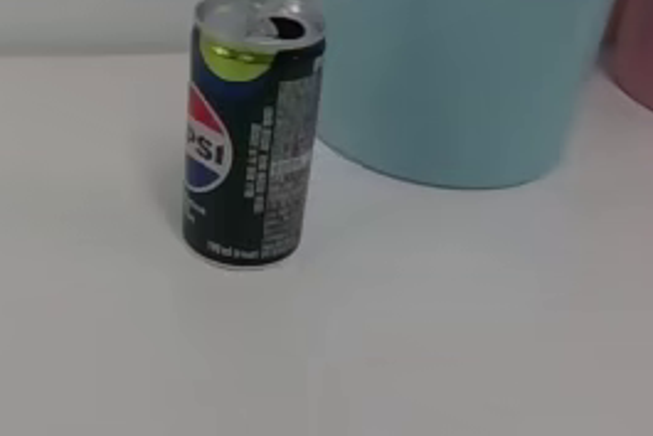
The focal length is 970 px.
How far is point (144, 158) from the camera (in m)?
0.480
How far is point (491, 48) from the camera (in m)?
0.443
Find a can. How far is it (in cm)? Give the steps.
Position in the image: (255, 77)
Edges: (188, 123), (313, 136)
Span in the image = √((313 − 188)² + (136 − 123)²) = 126 px
True span ≈ 5.0 cm
Distance from the camera = focal length × true span / span in the image = 970 × 5.0 / 126 = 38.5 cm
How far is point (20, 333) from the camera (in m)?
0.357
